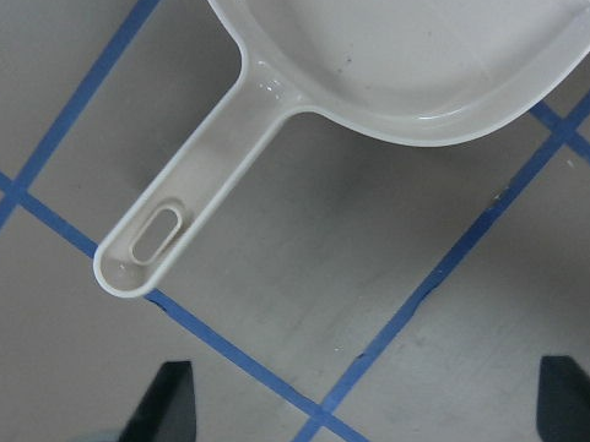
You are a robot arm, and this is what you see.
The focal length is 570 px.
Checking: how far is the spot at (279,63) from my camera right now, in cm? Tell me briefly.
Maybe 33.4 cm.
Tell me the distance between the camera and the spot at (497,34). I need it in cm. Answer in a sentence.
The camera is 32.8 cm from the spot at (497,34).
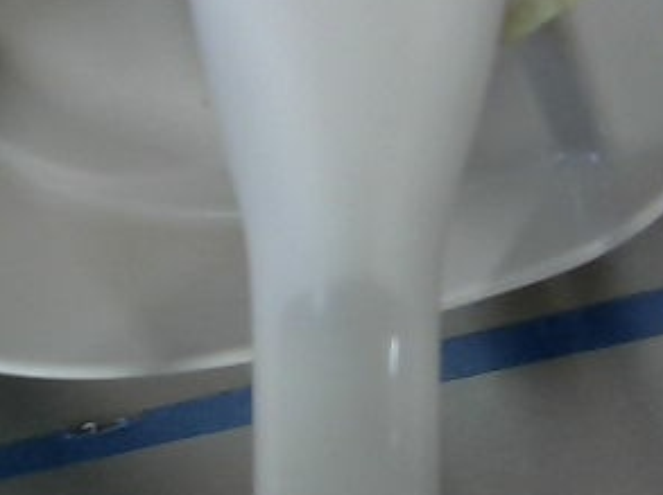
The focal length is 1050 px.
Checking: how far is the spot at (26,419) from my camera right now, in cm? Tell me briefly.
Maybe 25.5 cm.
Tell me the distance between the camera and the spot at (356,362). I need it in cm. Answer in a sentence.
The camera is 12.5 cm from the spot at (356,362).
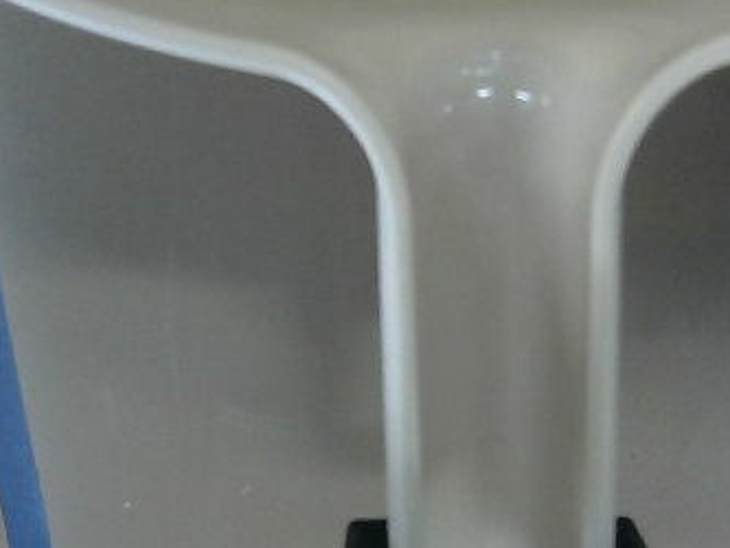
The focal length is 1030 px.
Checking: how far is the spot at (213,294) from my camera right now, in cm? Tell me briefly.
Maybe 21.0 cm.
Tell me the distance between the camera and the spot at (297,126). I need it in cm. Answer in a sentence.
The camera is 19.5 cm from the spot at (297,126).
